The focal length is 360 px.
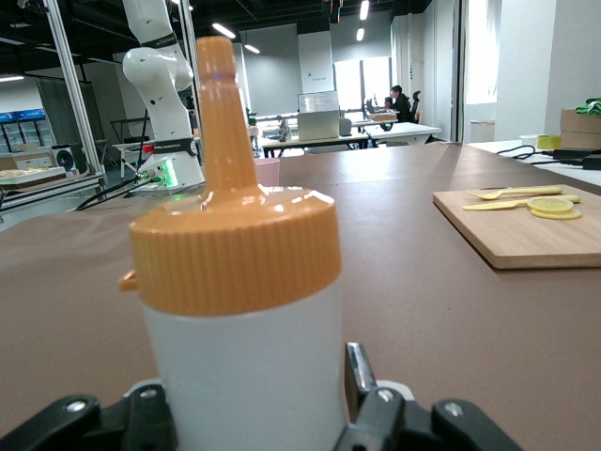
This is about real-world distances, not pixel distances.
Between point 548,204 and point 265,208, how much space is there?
0.572m

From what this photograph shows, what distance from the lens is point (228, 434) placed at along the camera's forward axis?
0.093m

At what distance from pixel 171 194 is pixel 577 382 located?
1.001 m

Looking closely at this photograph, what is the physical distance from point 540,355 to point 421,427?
20.8 cm

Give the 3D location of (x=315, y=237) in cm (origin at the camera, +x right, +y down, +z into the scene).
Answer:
(0.3, 0.2, 8.9)

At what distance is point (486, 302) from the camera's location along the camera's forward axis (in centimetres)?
33.4

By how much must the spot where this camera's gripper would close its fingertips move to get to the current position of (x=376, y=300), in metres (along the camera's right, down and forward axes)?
(0.083, 0.012, 0.194)

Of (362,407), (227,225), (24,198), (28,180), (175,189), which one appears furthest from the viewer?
(28,180)

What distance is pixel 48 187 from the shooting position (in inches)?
63.27

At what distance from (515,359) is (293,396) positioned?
230mm

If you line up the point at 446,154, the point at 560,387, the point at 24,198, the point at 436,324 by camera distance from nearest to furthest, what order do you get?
the point at 560,387 → the point at 436,324 → the point at 446,154 → the point at 24,198

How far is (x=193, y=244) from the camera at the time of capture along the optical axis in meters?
0.080

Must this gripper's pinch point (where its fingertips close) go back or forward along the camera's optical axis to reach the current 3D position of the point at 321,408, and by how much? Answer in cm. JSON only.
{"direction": "back", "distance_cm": 6.3}

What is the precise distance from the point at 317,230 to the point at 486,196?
1.970ft

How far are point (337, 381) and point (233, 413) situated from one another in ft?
0.107

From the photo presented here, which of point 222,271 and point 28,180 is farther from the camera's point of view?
point 28,180

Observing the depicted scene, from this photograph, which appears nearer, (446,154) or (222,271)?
(222,271)

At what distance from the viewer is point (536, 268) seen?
1.266ft

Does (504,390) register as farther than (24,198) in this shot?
No

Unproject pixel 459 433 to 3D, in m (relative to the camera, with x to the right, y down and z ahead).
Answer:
(0.041, 0.054, 0.094)

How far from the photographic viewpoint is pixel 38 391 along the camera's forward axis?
0.270 m

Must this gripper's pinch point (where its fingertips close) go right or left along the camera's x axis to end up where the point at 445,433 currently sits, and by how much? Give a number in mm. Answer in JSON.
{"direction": "right", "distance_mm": 49}

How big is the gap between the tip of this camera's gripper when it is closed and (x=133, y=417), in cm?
7.2

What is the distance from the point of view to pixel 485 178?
852mm

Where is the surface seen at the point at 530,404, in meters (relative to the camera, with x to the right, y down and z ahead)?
(0.137, 0.107, 0.217)

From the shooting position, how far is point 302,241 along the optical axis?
0.282 ft

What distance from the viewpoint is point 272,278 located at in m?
0.083
